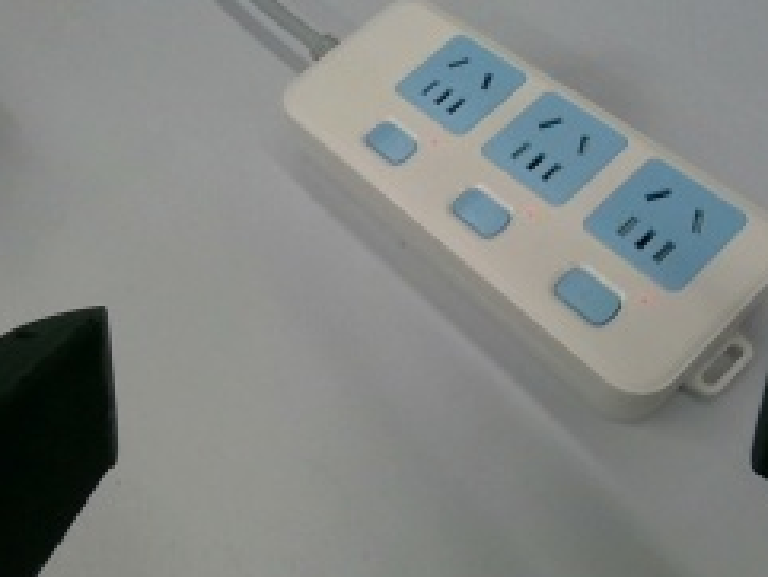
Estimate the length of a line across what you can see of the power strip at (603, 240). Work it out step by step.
Actual span ≈ 17.3 cm
Endpoints: (363, 27), (744, 366)
Apparent span = √((744 − 363)² + (366 − 27)²) = 510 px
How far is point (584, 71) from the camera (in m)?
0.267
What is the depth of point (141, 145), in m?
0.294
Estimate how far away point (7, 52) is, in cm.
34.0
